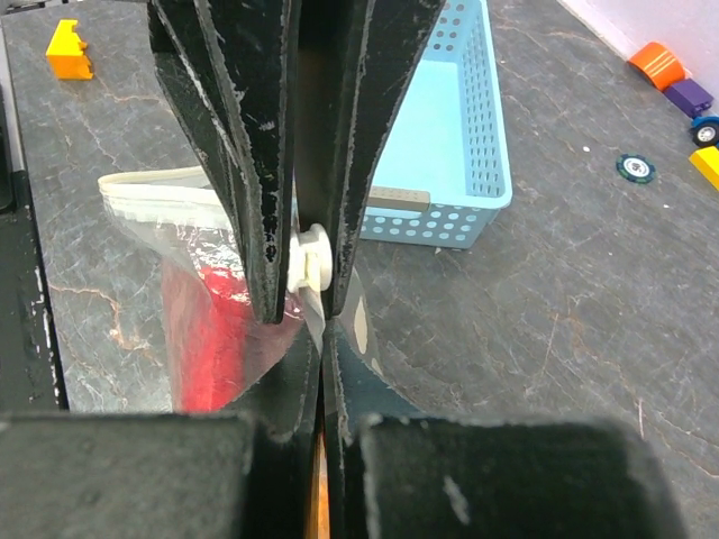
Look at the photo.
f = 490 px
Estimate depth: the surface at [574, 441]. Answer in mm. 34 millimeters
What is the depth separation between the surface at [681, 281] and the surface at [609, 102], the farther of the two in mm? 122 millimeters
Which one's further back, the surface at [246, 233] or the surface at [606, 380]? the surface at [606, 380]
